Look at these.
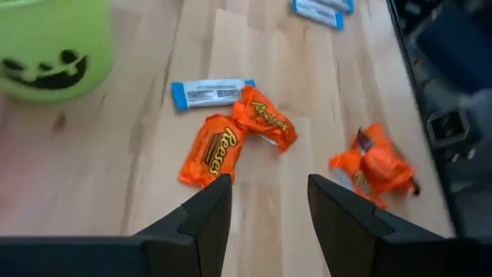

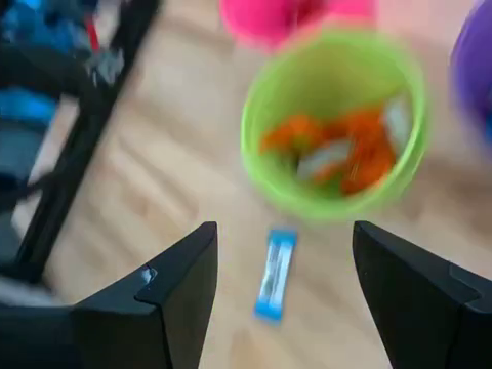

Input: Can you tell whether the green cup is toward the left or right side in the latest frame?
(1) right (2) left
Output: 1
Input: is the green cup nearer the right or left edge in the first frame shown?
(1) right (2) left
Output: 2
